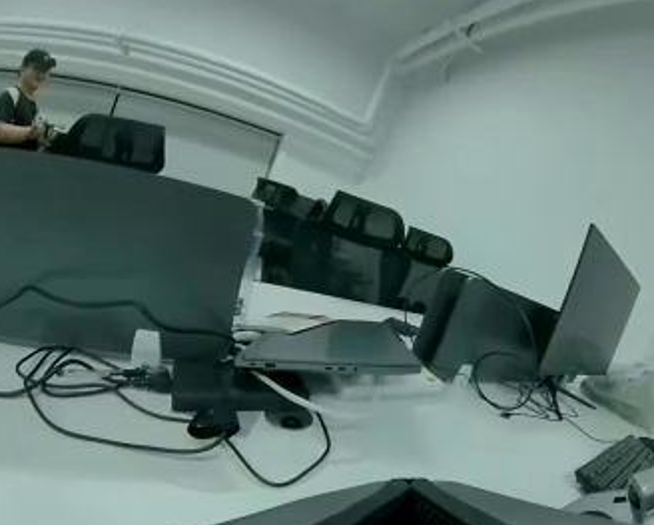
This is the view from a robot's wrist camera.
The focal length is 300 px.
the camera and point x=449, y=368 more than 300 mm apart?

yes

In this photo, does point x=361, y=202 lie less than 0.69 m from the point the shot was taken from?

no

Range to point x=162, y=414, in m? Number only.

0.325

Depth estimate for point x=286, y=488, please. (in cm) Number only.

26.0

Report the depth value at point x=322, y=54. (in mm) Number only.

3061

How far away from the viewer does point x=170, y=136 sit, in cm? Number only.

318.7

